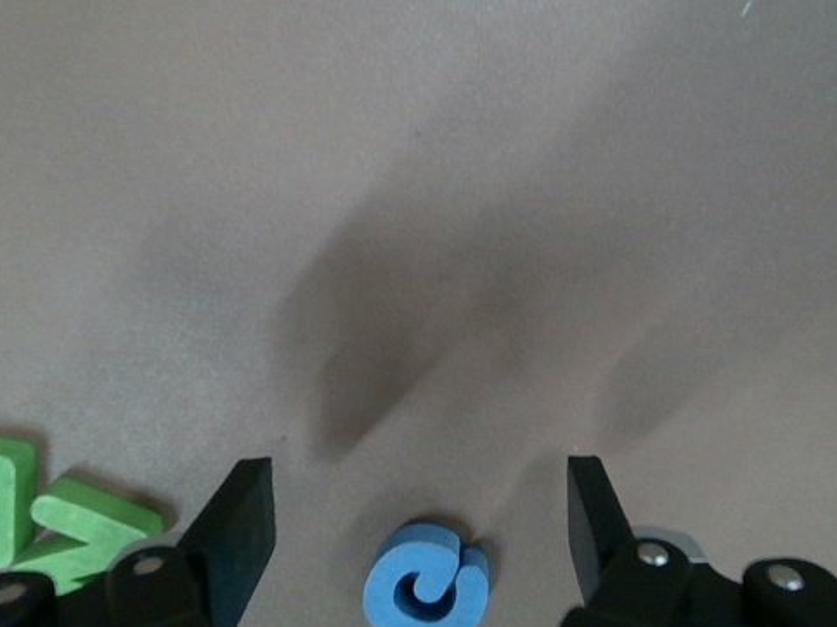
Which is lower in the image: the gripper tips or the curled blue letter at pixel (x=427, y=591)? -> The curled blue letter at pixel (x=427, y=591) is lower in the image.
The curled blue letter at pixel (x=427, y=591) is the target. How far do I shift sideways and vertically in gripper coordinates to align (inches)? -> Move 0.1 in to the right and 1.3 in down.
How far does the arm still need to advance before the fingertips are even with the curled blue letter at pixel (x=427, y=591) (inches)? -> It's 0.2 in.
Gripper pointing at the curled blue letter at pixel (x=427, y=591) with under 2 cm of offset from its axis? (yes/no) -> no
